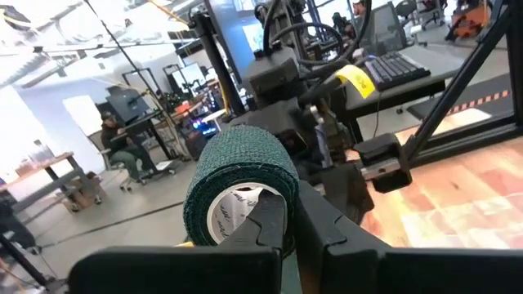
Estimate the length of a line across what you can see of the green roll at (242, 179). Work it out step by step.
True span ~ 4.3 cm
Endpoints: (185, 199), (292, 162)
Span in the image = sqrt((292 - 185)**2 + (199 - 162)**2) = 113 px
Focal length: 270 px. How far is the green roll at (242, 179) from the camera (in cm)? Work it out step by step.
Distance = focal length * true span / span in the image = 270 * 4.3 / 113 = 10.3 cm
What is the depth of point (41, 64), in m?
4.18
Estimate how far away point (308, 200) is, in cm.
8.5
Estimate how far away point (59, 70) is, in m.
4.31
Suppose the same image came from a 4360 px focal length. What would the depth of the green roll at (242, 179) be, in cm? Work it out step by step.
Distance = focal length * true span / span in the image = 4360 * 4.3 / 113 = 165.9 cm
